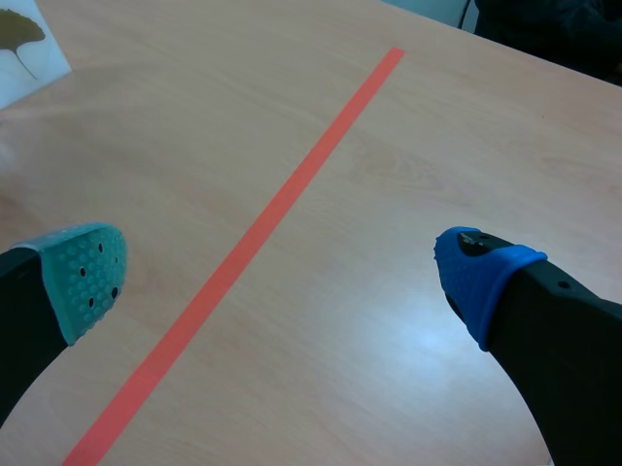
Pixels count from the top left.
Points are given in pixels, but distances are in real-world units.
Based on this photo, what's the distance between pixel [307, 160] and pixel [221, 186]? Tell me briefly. I'd say 0.093 m.
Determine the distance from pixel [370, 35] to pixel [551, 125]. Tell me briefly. My estimate is 0.260 m.
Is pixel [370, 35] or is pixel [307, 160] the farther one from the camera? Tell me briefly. That's pixel [370, 35].
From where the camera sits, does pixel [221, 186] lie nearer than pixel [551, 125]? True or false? true
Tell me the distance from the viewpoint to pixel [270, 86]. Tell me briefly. Roughly 0.451 m.
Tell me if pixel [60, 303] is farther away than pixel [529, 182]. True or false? false
